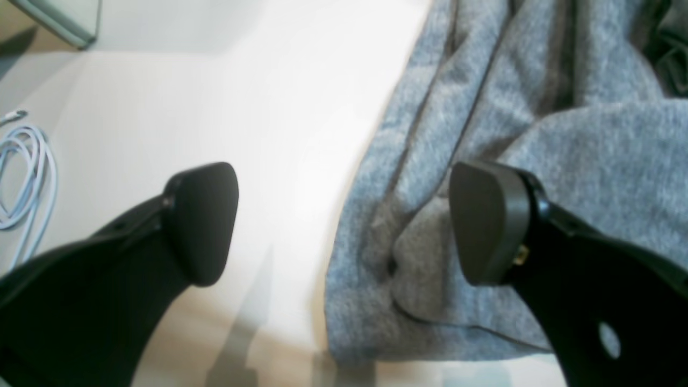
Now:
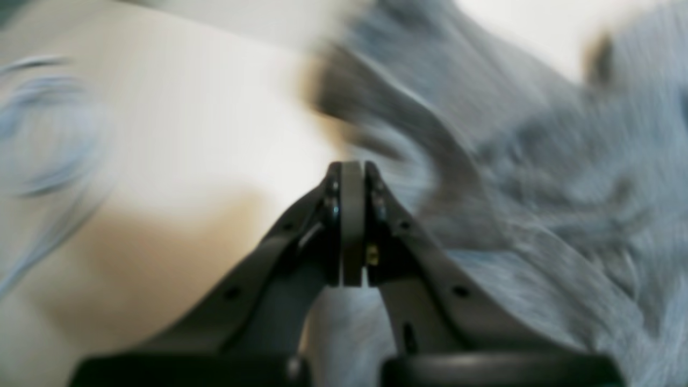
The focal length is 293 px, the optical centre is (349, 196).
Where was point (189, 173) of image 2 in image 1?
[109, 205]
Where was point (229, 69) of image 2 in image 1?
[132, 107]
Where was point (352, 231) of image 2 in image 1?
moved
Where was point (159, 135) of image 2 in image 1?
[82, 178]
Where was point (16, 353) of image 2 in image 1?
out of view
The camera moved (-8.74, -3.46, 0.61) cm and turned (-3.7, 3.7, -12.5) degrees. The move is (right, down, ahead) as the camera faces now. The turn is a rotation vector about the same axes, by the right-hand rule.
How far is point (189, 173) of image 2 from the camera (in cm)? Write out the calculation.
Match in image 1: (109, 205)
Lens distortion: small
Without the rotation = (109, 205) rotated by (3.7, -3.7, 12.5) degrees = (80, 129)
Shift in x = 80 - 189 = -109 px
Pixels from centre = 80 - 349 = -269 px
Depth = (focal length * move right - pixels from centre * move ahead) / shift = (293 * (-8.74) - (-269) * 0.61) / (-109) = (-2560.82 - (-164.09)) / (-109) = -2396.73 / (-109) = 22.0 cm
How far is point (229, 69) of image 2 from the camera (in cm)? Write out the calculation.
Match in image 1: (132, 107)
Lens distortion: small
Without the rotation = (132, 107) rotated by (3.7, -3.7, 12.5) degrees = (124, 30)
Shift in x = 124 - 229 = -105 px
Pixels from centre = 124 - 349 = -225 px
Depth = (focal length * move right - pixels from centre * move ahead) / shift = (293 * (-8.74) - (-225) * 0.61) / (-105) = (-2560.82 - (-137.25)) / (-105) = -2423.57 / (-105) = 23.1 cm
